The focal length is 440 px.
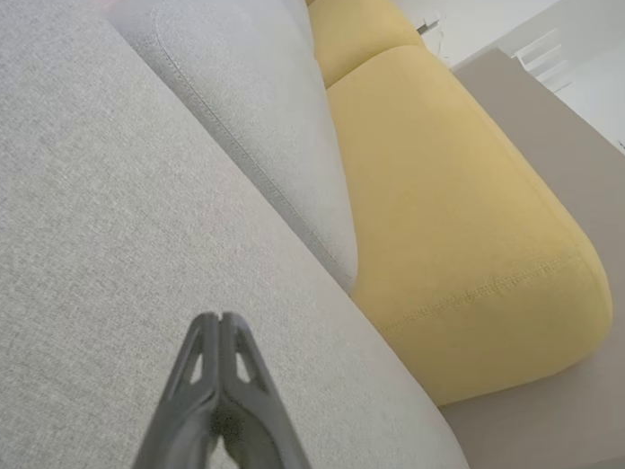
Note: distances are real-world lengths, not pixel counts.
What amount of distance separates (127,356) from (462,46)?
6.894 feet

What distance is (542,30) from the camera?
6.204 feet

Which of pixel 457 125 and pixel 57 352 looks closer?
pixel 57 352

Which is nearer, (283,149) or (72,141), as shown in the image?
(72,141)

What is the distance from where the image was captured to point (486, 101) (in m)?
1.686

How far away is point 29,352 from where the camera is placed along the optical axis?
148 millimetres

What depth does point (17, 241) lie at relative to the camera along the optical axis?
166mm

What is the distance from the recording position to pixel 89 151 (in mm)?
236

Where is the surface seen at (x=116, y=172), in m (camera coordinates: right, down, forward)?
(-0.115, -0.038, 0.248)

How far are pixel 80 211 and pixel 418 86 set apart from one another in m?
1.247

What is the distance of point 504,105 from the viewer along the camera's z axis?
161.5 cm

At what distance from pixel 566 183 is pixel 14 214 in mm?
1314

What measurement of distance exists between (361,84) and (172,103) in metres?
1.225

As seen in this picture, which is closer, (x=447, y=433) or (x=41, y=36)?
(x=41, y=36)

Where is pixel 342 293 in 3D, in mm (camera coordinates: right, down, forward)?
(35, 71, 544)

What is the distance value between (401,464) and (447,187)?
64.6cm

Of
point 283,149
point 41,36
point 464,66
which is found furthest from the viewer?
point 464,66

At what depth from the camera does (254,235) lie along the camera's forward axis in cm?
37.8

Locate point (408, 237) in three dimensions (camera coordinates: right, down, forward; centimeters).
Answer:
(17.7, 0.9, 90.1)

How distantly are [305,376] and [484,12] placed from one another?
2.178 metres

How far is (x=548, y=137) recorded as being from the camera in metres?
1.400

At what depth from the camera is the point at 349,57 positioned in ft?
5.707

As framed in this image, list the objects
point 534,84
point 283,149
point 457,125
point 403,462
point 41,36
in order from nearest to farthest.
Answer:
point 41,36 → point 403,462 → point 283,149 → point 457,125 → point 534,84
